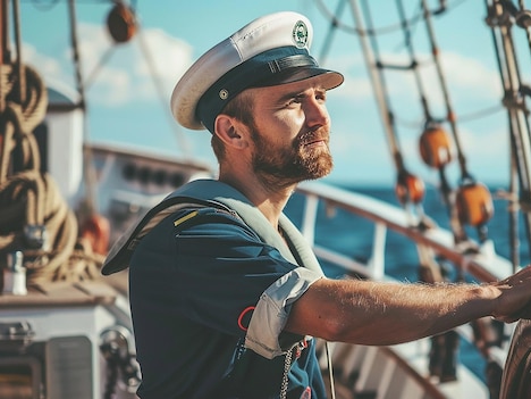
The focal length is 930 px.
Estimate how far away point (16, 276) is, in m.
2.64
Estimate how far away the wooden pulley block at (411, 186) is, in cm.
513.7
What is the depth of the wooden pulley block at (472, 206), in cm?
443.0
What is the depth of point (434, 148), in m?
4.94
